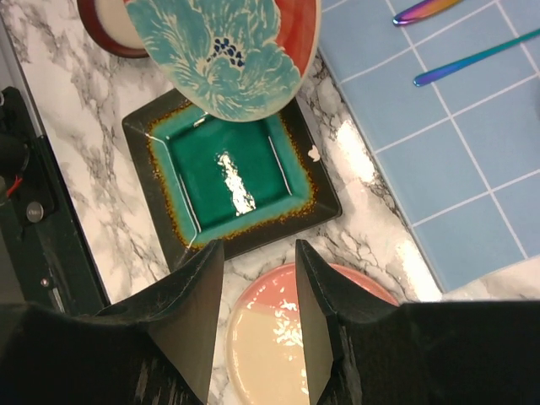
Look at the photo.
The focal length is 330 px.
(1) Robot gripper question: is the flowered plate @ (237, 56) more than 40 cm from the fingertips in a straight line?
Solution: nope
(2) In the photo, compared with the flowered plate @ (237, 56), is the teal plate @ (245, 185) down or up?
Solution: down
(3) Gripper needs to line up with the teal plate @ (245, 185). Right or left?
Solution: left
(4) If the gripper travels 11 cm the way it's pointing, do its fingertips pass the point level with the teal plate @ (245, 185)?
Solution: nope
